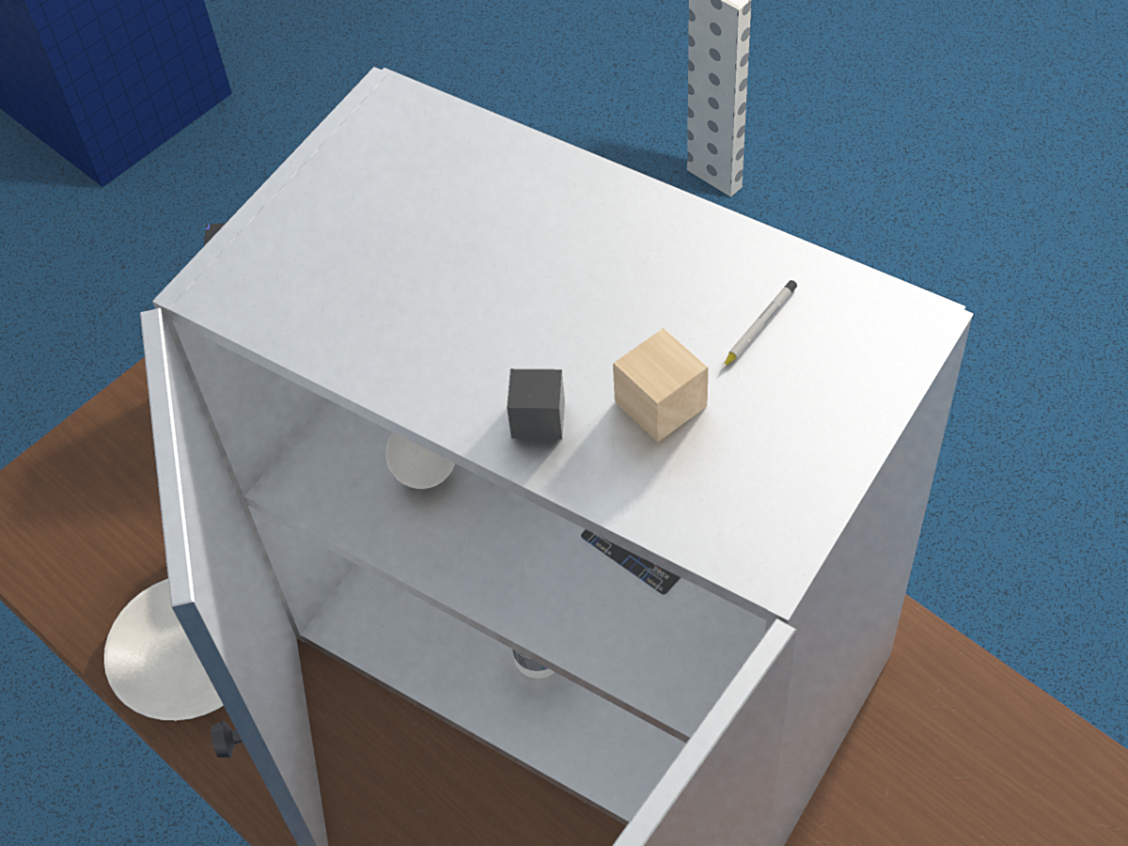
(1) I want to know how far the cube located at (660, 384) is from the camera. Answer in m. Return JSON.
Solution: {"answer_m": 1.019}
(2) So which is further, the block located at (536, 403) or the spot at pixel (157, 700)? Return JSON.
Solution: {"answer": "spot at pixel (157, 700)"}
(3) Tell me the distance from the viewpoint to the pen located at (760, 321). Answer in m. Return JSON.
Solution: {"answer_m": 1.088}
(4) How far away from the viewer does the spot at pixel (650, 309) sit in m? Return JSON.
Solution: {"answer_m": 1.108}
(5) which of the spot at pixel (728, 324) and the spot at pixel (266, 467) does the camera see from farther away
Return JSON.
Solution: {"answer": "spot at pixel (266, 467)"}
(6) Give me the range from the camera to the spot at pixel (567, 306). Answer in m. Return JSON.
Solution: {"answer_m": 1.113}
